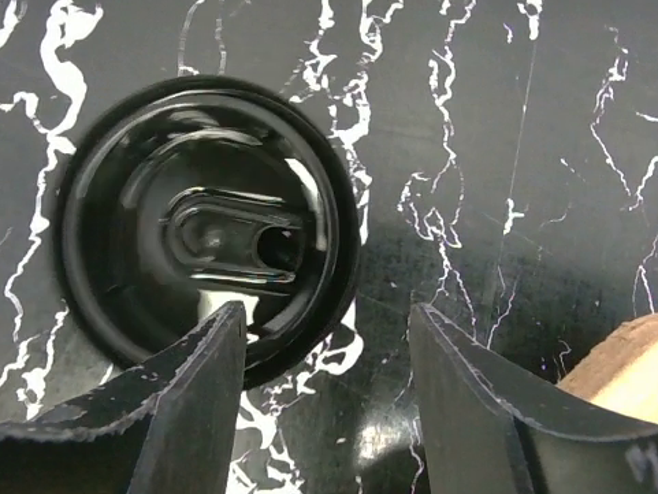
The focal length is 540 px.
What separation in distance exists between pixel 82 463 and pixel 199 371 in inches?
1.76

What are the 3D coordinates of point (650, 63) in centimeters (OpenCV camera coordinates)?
(15.3, -8.7, 25.2)

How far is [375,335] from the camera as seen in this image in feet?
0.778

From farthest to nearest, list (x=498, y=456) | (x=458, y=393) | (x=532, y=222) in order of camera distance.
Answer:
(x=532, y=222) > (x=458, y=393) > (x=498, y=456)

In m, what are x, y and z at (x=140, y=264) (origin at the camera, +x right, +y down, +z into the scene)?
(-0.059, 0.006, 0.168)

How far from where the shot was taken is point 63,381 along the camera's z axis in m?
0.235

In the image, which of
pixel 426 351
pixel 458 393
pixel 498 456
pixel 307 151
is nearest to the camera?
pixel 498 456

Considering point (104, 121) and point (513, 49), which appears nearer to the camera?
point (104, 121)

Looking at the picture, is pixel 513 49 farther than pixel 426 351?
Yes

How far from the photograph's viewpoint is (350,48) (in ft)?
0.830

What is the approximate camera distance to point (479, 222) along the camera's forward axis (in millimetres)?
243

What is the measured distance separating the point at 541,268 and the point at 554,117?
72 mm

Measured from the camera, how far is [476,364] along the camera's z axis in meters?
0.100

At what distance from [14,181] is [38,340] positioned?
7.4 cm

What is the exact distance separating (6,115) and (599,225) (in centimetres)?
28.0

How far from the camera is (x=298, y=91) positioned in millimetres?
251

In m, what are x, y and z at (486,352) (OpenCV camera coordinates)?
(0.032, 0.021, 0.107)

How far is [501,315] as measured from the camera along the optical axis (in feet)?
0.781

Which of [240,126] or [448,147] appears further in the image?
[448,147]

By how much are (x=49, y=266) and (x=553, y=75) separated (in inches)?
9.80

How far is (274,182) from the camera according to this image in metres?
0.159

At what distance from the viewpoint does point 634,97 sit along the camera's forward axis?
0.819ft

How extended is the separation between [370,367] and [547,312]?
0.273 ft
